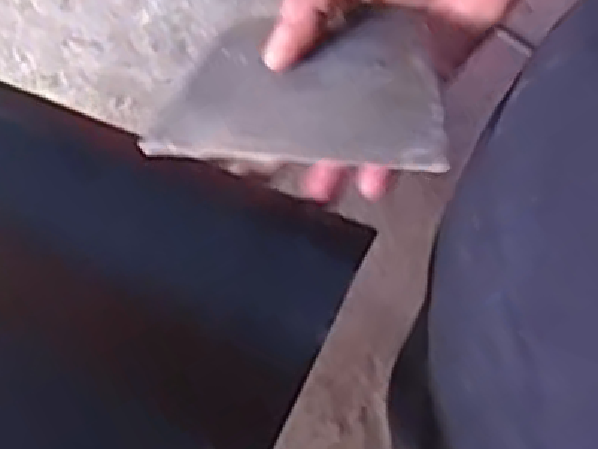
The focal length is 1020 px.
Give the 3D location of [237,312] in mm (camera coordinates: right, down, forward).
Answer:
(-30, 43, 497)

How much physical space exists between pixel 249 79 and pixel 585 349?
0.213 metres

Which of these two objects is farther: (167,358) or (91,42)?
(91,42)

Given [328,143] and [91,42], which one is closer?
[328,143]

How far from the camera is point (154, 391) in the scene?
0.469 meters

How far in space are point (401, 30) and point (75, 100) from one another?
1.252 meters

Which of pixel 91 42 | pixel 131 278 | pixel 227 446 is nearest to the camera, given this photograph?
pixel 227 446

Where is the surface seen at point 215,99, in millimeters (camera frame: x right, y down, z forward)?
(-41, -61, 496)

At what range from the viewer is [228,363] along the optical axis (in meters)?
0.480

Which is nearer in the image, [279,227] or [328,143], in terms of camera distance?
[328,143]

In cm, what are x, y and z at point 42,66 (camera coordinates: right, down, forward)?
(-44.3, -27.3, 173.8)

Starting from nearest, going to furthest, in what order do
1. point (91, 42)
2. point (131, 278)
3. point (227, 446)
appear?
point (227, 446) → point (131, 278) → point (91, 42)

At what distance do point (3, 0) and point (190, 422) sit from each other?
60.27 inches

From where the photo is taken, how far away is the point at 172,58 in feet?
5.846

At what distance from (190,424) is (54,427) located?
0.197ft

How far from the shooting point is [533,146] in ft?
1.299

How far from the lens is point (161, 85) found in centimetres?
172.4

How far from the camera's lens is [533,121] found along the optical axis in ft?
1.321

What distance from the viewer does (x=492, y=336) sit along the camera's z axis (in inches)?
16.62

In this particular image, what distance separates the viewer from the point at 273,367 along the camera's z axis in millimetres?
480

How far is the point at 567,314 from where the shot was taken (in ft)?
1.226

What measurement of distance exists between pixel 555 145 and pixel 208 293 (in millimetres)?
199

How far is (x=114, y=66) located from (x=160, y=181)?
1243mm
